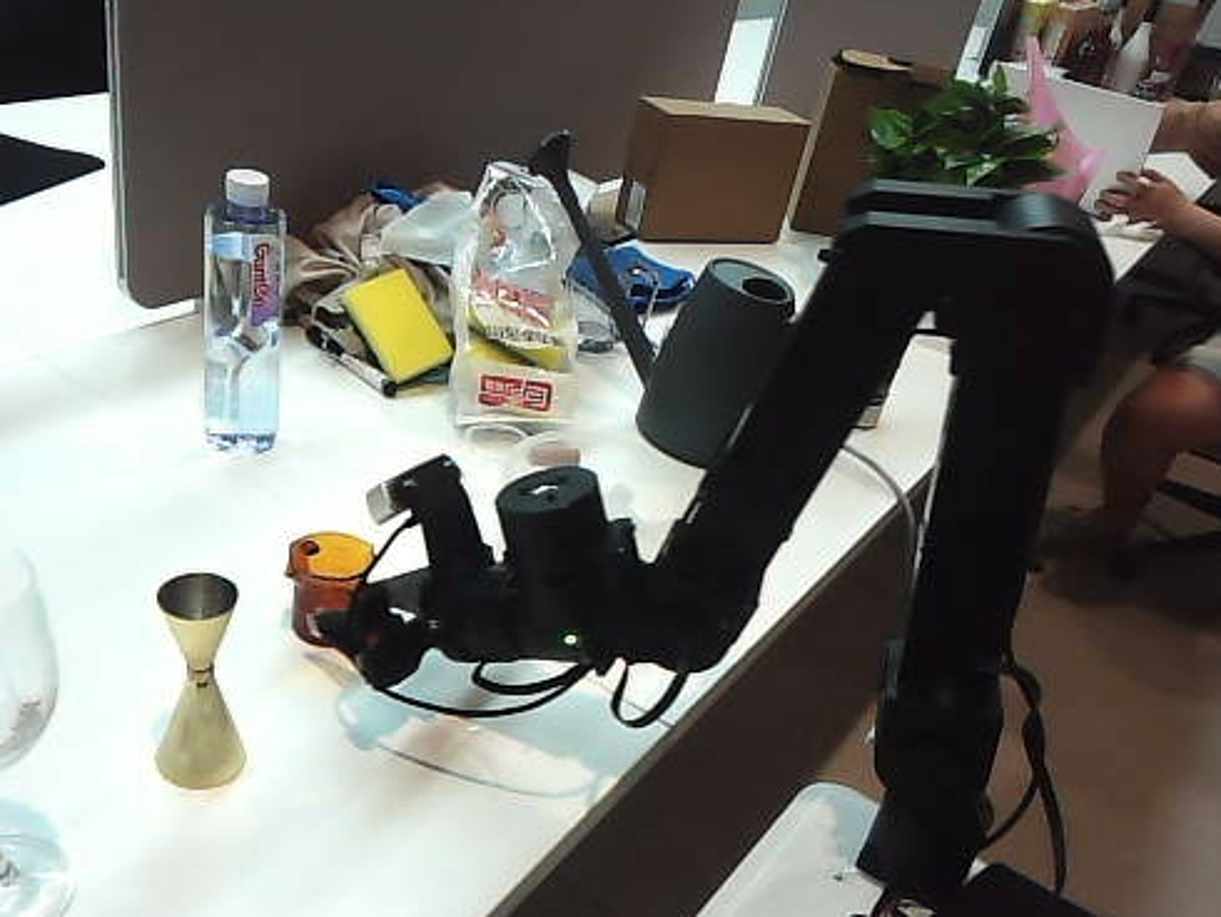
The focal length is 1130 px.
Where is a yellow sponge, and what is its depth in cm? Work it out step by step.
Location: (384, 305)
Opposite edges: (369, 279), (425, 370)
Span in pixels = √((425 - 369)² + (370 - 279)²) = 107 px
Physical span ≈ 10.5 cm
Depth = focal length · physical span / span in pixels = 1130 · 10.5 / 107 = 110.9 cm
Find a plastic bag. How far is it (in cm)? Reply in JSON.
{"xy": [517, 242], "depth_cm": 113.8}
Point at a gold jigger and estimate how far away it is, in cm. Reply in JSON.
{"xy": [203, 748], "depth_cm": 66.4}
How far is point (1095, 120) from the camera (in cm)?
217.5
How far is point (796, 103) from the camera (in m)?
1.906
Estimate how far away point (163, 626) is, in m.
0.785
